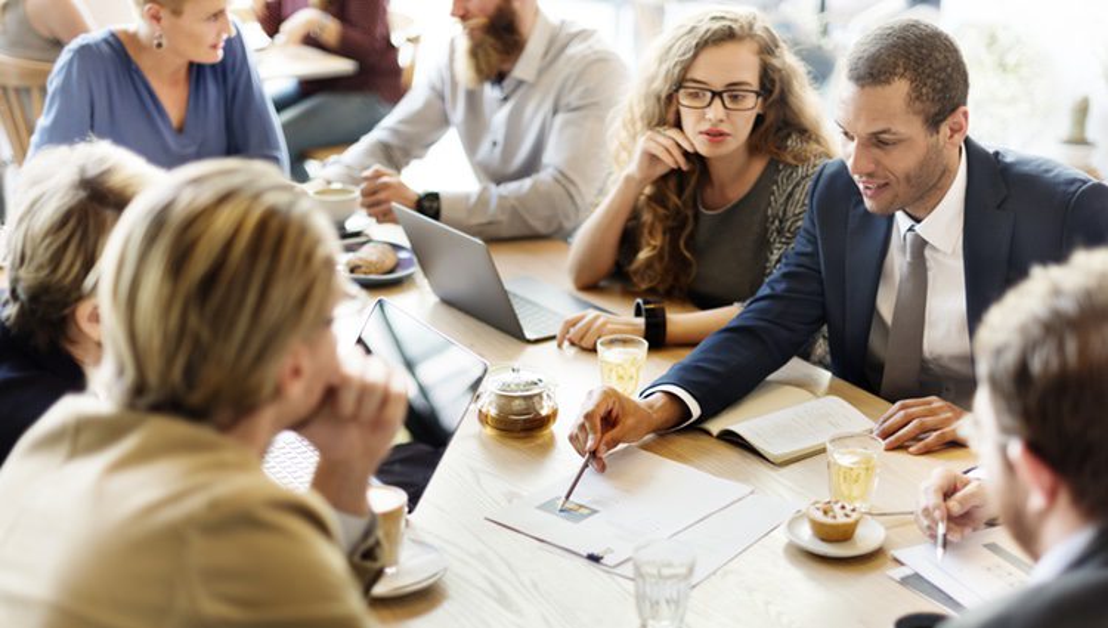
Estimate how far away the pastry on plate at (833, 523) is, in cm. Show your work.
Edge pixels: (804, 516), (863, 516)
True size across the view ≈ 7.4 cm
Size in the image = 863 − 804 = 59 px
Focal length ≈ 1150 px
Depth = focal length × true size / size in the image = 1150 × 7.4 / 59 = 144.2 cm
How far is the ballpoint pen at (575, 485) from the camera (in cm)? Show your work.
Edge pixels: (592, 452), (559, 511)
True size across the view ≈ 9.6 cm
Size in the image = √((592 − 559)² + (511 − 452)²) = 68 px
Depth = focal length × true size / size in the image = 1150 × 9.6 / 68 = 162.4 cm
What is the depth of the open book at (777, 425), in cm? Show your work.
Edge pixels: (702, 427), (874, 423)
True size across the view ≈ 27.5 cm
Size in the image = √((874 − 702)² + (427 − 423)²) = 172 px
Depth = focal length × true size / size in the image = 1150 × 27.5 / 172 = 183.9 cm
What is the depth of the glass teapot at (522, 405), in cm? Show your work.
Edge pixels: (477, 403), (557, 403)
True size across the view ≈ 12.5 cm
Size in the image = 557 − 477 = 80 px
Depth = focal length × true size / size in the image = 1150 × 12.5 / 80 = 179.7 cm
